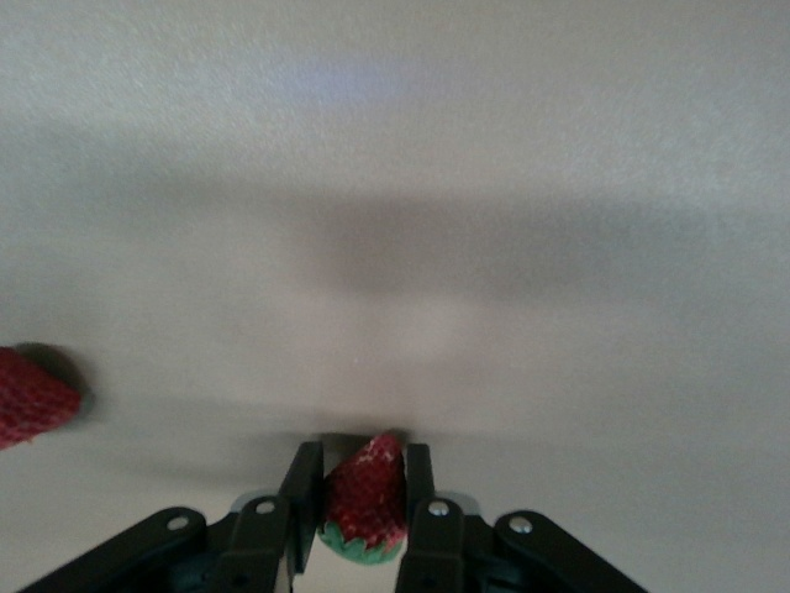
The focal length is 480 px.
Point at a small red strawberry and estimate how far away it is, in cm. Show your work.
Pixel: (364, 493)
Opposite edges: (362, 446), (362, 563)
Size in pixels = 563 - 446 = 117 px
Actual size: about 3.3 cm
Depth = focal length * actual size / size in pixels = 480 * 3.3 / 117 = 13.5 cm
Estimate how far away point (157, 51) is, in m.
0.128
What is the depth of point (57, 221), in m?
0.139
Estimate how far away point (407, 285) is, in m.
0.147
